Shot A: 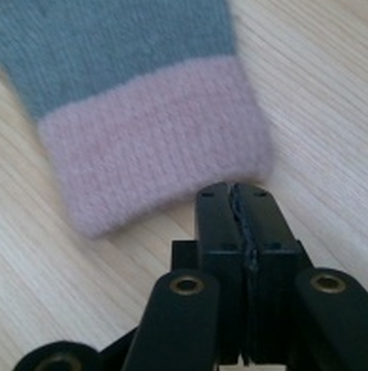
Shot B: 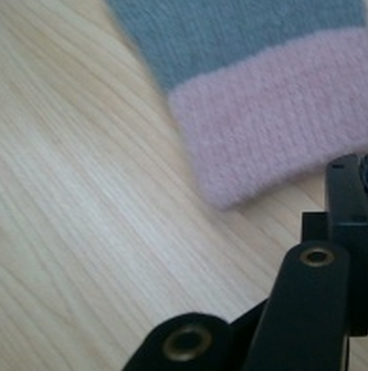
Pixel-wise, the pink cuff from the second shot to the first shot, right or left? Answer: Left.
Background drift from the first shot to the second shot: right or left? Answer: Right.
